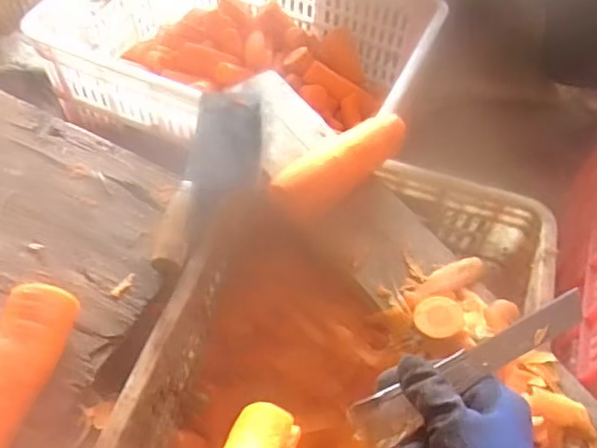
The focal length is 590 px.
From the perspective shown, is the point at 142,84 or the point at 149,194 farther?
the point at 142,84

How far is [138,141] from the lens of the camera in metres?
0.90

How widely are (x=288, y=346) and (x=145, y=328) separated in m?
0.17

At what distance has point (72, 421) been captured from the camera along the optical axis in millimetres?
498

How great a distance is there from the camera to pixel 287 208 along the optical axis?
0.57 meters

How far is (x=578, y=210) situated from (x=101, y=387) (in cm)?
70.9

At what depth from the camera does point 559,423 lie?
47.9cm

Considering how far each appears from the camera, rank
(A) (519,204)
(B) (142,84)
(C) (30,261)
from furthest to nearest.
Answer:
(B) (142,84) > (A) (519,204) > (C) (30,261)

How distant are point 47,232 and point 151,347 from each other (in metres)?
0.17

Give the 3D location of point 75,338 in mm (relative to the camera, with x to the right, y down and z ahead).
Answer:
(-199, 102, 530)

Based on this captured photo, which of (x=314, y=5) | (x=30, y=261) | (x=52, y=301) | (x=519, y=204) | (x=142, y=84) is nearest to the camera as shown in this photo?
(x=52, y=301)

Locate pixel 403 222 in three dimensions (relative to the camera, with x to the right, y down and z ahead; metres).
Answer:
(0.109, -0.001, 0.606)

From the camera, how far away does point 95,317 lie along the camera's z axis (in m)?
0.54

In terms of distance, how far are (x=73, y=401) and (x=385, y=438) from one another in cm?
27.4

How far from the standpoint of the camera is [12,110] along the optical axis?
68.1 cm

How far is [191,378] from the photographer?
2.113 ft

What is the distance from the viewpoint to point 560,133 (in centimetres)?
114.7

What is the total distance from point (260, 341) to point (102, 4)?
61.3 cm

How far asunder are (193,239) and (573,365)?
46.4 cm

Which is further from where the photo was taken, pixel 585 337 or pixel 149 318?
pixel 585 337

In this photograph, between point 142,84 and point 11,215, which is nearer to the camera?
point 11,215

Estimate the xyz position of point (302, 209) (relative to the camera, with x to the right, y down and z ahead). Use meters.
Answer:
(0.004, -0.014, 0.577)

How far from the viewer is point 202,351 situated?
2.145 feet
